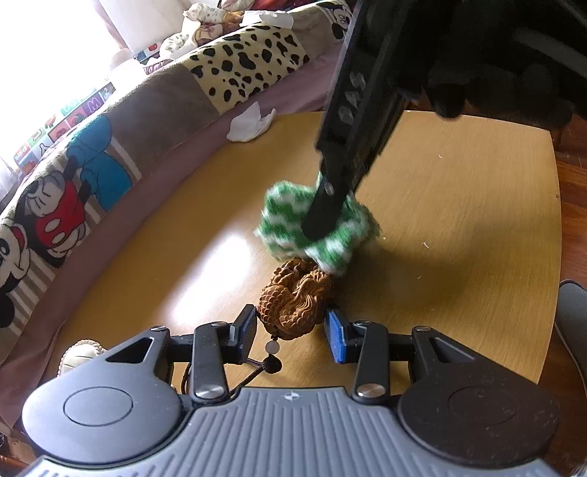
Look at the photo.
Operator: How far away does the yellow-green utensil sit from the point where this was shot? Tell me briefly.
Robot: I can't find the yellow-green utensil in this picture.
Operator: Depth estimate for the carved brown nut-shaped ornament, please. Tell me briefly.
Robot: From the lens, the carved brown nut-shaped ornament is about 14.2 cm away.
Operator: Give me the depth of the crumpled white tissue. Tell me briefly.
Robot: The crumpled white tissue sits 42.6 cm from the camera.
